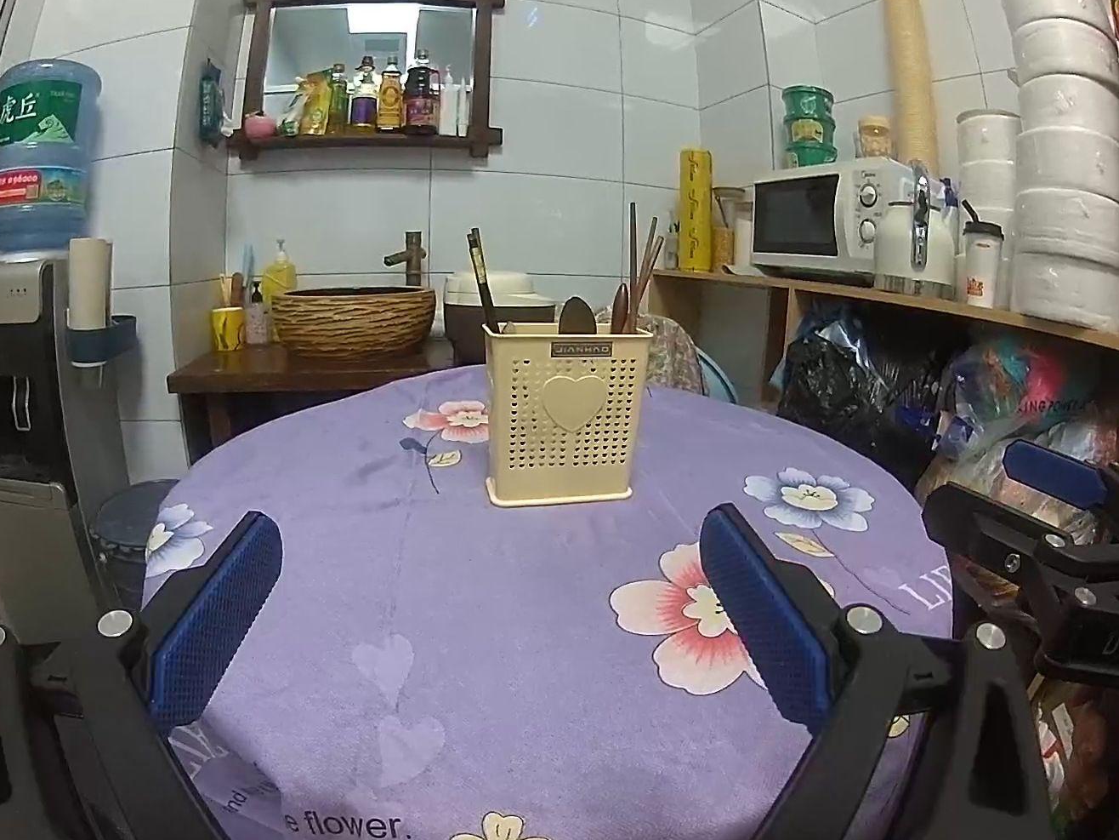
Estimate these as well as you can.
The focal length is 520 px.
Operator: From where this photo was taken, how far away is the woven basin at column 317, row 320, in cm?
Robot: 100.8 centimetres.
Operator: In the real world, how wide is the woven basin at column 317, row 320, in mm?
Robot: 140 millimetres.
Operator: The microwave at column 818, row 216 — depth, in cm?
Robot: 96.2 centimetres.
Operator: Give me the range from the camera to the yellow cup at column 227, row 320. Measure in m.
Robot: 1.180 metres.
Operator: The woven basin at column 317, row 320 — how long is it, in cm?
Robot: 34.3 centimetres.
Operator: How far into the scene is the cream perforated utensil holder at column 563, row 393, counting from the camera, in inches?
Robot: 16.9 inches.
